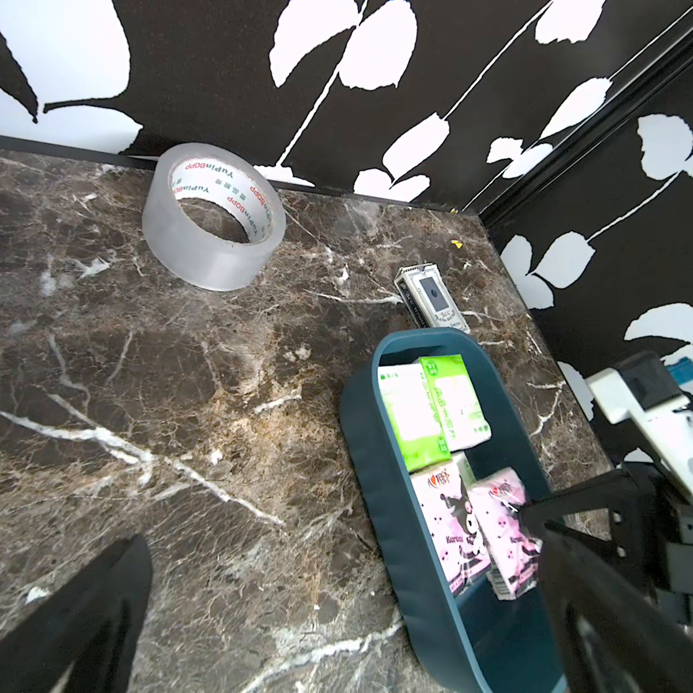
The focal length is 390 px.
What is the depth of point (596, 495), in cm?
26.9
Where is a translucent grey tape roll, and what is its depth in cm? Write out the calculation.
Position in the image: (201, 171)
Endpoints: (172, 271), (245, 161)
Apparent size = sqrt((245 - 172)**2 + (271 - 161)**2) = 132 px
True size ~ 10.6 cm
Depth = focal length * true size / apparent size = 390 * 10.6 / 132 = 31.3 cm
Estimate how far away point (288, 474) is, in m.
0.28
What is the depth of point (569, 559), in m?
0.09
